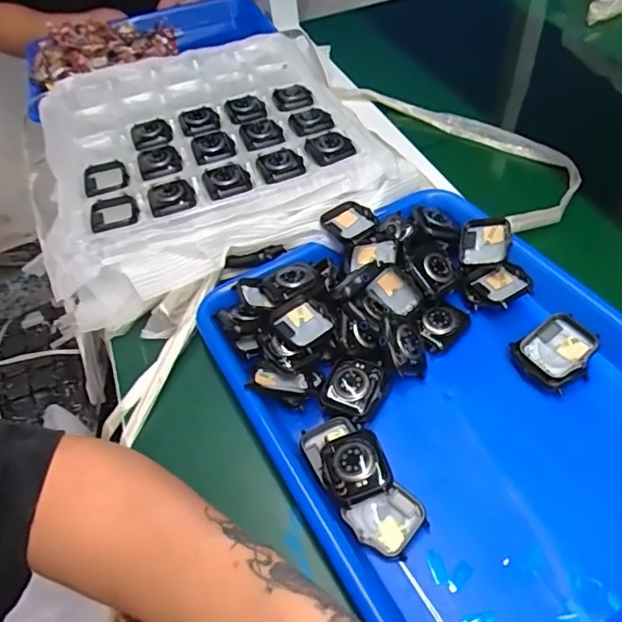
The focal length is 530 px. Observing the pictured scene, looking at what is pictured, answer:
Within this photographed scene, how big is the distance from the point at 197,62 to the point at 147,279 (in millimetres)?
332

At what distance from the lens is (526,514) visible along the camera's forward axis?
0.32 metres

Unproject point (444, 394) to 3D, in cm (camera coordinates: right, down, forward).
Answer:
(9.3, 5.8, 36.9)

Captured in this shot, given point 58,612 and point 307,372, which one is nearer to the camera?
point 307,372

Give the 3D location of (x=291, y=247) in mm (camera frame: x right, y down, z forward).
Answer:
(-16, -54, 453)

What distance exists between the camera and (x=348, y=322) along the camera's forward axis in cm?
37.7

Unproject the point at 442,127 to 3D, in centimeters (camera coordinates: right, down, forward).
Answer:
(14.3, -19.8, 57.4)

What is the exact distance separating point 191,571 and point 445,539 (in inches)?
5.85

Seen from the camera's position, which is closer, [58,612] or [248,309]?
[248,309]

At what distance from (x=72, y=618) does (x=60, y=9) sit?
1043 mm

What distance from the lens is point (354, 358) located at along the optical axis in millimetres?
376

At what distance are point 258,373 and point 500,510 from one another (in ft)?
0.59

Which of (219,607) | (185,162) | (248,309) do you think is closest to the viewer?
(219,607)

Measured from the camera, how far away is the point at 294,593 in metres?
0.22

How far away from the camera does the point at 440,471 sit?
13.26 inches

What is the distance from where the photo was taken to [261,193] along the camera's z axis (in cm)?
45.3

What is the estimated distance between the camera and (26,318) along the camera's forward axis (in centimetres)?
114.8

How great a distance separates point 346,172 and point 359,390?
0.20 m

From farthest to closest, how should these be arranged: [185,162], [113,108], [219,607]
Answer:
[113,108], [185,162], [219,607]

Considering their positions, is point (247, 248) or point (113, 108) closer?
point (247, 248)

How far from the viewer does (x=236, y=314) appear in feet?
1.34

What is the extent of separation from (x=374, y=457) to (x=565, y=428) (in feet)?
0.42

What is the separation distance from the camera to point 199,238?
1.428 ft
